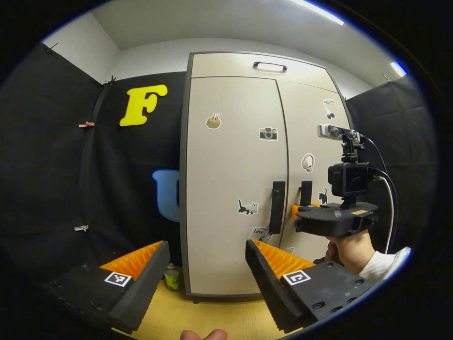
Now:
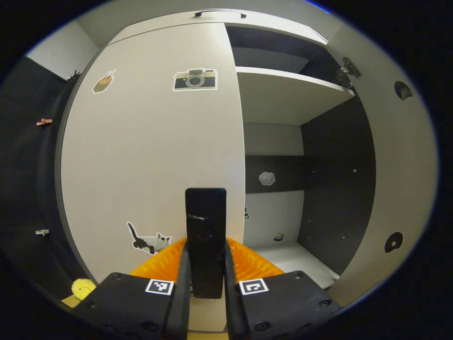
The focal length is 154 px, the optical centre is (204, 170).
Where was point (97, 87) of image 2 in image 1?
[209, 124]
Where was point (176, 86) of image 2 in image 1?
[260, 136]
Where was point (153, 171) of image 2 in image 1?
[253, 176]
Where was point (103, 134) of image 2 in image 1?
[224, 156]
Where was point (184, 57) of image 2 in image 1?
[261, 117]
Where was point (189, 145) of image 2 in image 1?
[268, 166]
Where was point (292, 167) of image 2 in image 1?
hidden
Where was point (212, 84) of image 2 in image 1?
[275, 137]
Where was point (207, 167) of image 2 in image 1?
[274, 175]
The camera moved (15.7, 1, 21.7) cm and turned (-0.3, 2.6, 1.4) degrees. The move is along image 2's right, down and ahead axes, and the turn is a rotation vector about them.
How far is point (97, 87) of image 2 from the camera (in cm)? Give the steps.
In image 1: (209, 124)
Lens distortion: too large to triangulate
Depth by eye ≈ 16.3 cm
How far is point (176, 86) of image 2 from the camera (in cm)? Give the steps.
In image 1: (260, 136)
Lens distortion: too large to triangulate
Depth by eye ≈ 15.5 cm
